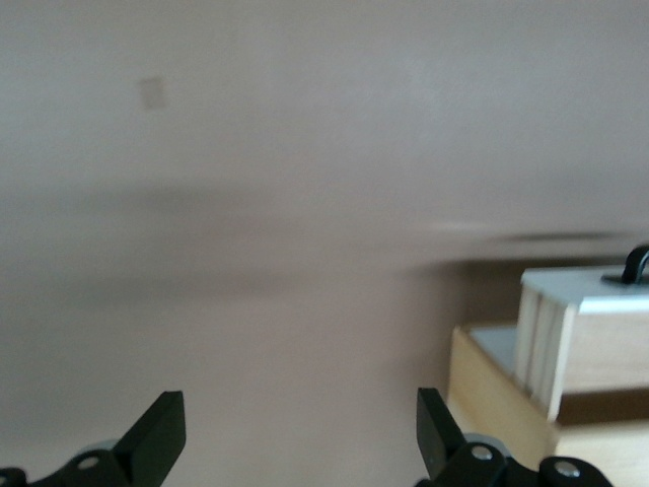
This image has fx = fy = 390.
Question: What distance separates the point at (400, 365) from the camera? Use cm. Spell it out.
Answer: Fifty-two centimetres

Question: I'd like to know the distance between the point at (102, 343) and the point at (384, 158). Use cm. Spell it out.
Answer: Forty centimetres

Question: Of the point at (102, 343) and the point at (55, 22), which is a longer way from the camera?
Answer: The point at (102, 343)

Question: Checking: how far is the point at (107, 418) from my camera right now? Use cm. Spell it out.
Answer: Forty-nine centimetres

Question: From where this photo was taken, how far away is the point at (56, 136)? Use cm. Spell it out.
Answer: Forty centimetres

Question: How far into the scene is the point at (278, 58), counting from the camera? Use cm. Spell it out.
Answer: Forty centimetres

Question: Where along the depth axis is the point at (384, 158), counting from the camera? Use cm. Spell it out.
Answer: Forty-four centimetres

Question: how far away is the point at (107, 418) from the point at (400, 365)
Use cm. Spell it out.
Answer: Thirty-eight centimetres

